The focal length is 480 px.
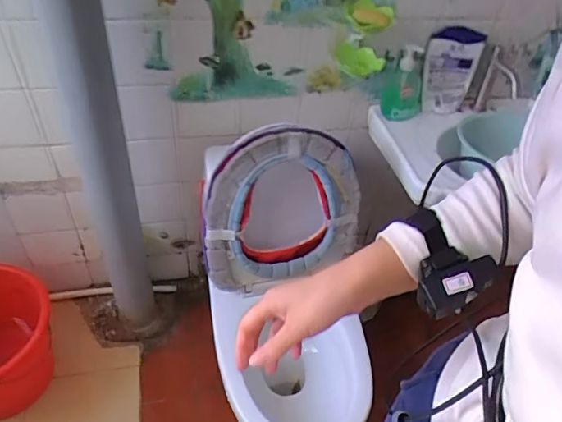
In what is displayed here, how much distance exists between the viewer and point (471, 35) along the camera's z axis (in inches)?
45.97

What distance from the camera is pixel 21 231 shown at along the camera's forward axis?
1241 millimetres

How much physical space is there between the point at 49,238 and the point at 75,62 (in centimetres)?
61.7

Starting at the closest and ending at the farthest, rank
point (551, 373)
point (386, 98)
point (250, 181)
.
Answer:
point (551, 373)
point (250, 181)
point (386, 98)

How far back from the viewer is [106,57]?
853 mm

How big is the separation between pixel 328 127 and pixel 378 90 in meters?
0.163

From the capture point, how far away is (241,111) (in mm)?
1224

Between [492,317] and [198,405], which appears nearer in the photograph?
[492,317]

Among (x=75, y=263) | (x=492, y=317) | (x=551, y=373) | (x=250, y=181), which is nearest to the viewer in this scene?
(x=551, y=373)

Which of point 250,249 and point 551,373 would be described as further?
point 250,249

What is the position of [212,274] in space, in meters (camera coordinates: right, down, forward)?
(-0.158, 0.146, 1.089)

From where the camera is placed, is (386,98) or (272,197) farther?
(386,98)

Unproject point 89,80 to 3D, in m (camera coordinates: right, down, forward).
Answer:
(-0.372, -0.253, 0.920)

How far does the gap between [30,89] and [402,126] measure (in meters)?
0.847

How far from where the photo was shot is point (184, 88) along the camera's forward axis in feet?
3.558

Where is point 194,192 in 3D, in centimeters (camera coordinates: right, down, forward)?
(-24.7, -5.2, 134.8)

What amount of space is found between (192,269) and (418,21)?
99.6 centimetres

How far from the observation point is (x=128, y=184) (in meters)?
1.273

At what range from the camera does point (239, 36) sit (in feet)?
3.580

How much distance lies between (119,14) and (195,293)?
933mm

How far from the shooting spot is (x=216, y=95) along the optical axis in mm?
1126

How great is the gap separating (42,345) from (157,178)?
0.567 m

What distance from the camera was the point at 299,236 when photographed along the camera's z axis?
1.115 m
